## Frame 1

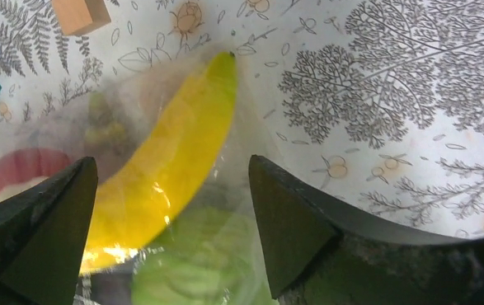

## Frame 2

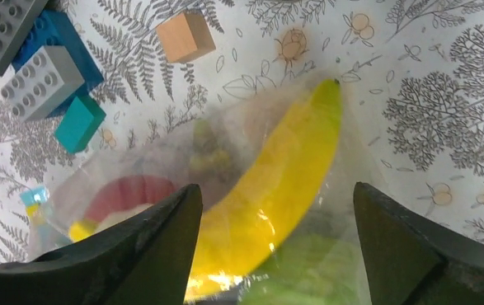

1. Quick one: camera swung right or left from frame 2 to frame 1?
right
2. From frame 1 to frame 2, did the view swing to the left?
yes
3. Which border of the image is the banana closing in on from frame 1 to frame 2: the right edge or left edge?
right edge
